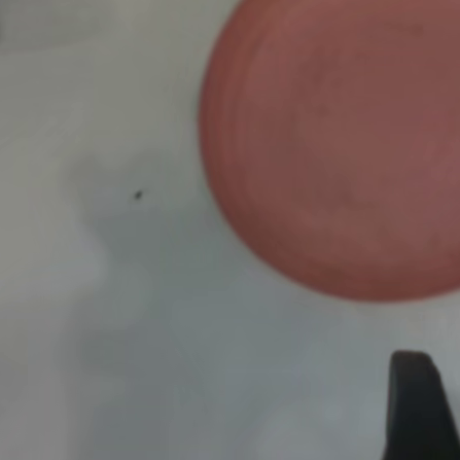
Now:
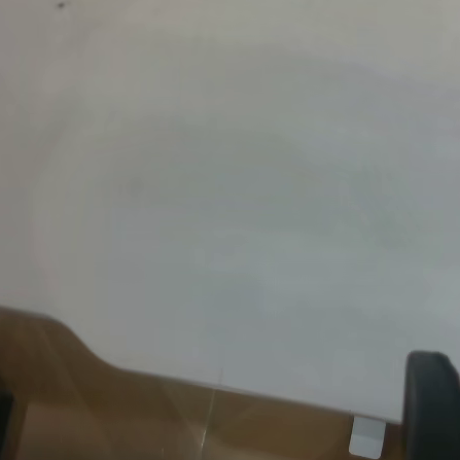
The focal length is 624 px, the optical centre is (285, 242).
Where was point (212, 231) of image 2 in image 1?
out of view
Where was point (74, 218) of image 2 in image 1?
out of view
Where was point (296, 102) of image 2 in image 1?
[449, 320]
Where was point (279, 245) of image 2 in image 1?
out of view
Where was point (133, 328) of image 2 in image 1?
out of view
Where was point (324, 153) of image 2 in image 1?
out of view
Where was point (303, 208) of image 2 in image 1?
out of view
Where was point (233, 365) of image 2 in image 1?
out of view
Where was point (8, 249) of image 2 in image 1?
out of view
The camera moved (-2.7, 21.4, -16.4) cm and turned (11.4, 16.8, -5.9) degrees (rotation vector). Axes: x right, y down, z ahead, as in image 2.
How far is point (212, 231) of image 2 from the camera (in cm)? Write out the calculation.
In image 1: out of view, so can't triangulate
Depth ≈ 44.5 cm
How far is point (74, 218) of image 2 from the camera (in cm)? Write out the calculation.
In image 1: out of view, so can't triangulate
Depth ≈ 44.7 cm
